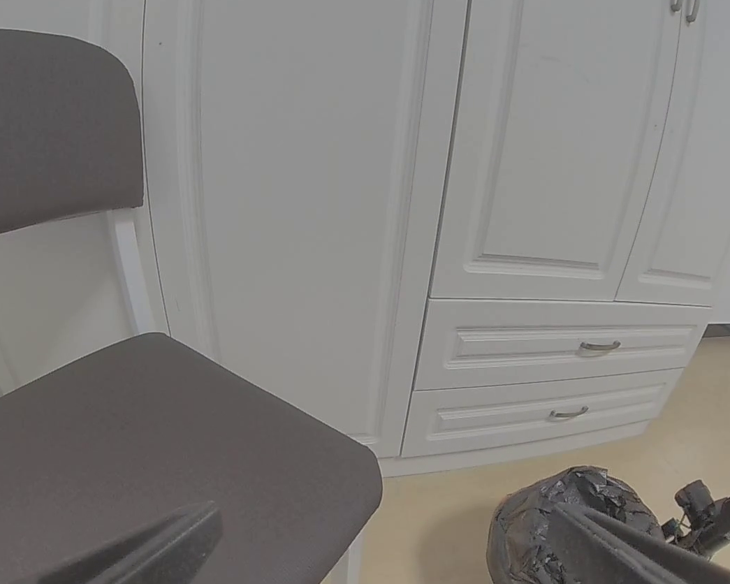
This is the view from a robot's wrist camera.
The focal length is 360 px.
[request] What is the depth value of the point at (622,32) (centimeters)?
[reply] The point at (622,32) sits about 42.0cm away.
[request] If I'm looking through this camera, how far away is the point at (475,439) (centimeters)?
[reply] Approximately 71.8cm.
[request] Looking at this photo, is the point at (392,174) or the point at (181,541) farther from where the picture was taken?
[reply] It would be the point at (392,174).
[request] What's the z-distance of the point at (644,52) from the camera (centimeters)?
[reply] It's about 43.4cm away.
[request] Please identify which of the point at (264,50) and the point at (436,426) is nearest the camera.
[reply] The point at (264,50), I think.
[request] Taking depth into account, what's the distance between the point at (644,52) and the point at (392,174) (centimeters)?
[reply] Roughly 47.7cm.
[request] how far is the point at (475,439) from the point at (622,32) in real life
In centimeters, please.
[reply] roughly 80.4cm
